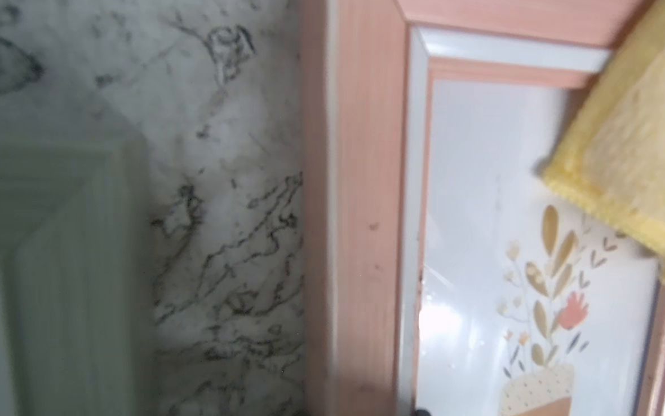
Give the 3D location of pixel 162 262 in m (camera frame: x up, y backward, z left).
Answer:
(-0.011, -0.079, 0.034)

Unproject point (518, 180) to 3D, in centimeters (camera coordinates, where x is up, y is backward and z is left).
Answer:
(0.6, -9.0, -4.5)

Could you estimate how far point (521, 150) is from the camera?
88mm

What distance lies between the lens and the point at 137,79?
2.75 inches

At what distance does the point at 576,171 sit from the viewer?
0.087m

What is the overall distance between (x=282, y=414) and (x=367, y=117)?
7.3 centimetres

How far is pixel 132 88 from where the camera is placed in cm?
7.0

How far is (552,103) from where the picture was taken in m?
0.088

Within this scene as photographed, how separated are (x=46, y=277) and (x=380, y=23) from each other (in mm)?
64

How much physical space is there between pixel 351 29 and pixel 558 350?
0.329 feet

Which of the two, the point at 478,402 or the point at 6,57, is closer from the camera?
the point at 6,57

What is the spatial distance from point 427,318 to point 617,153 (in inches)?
2.17

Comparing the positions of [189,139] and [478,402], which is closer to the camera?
[189,139]

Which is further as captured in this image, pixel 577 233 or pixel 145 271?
pixel 577 233

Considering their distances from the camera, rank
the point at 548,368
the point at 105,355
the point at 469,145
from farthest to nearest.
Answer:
the point at 548,368 > the point at 469,145 > the point at 105,355

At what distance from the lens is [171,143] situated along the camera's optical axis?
74mm

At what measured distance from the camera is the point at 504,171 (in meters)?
0.088

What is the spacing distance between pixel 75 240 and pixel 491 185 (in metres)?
0.082

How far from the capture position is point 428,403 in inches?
3.70

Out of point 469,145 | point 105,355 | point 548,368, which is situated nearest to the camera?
point 105,355

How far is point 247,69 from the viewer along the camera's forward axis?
0.076m

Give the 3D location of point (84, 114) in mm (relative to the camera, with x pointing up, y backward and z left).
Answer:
(15, -68, 43)

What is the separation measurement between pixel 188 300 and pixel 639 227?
0.338ft
